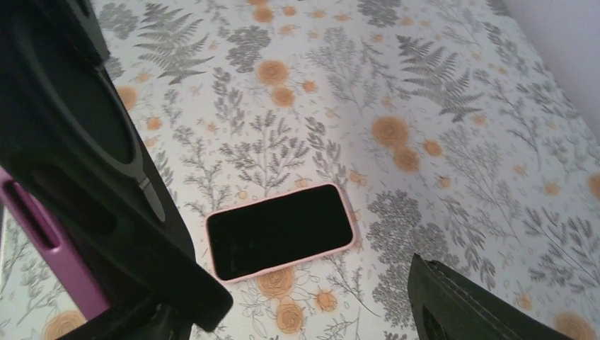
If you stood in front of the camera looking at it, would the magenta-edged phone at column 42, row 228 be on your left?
no
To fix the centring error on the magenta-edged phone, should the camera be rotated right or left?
left
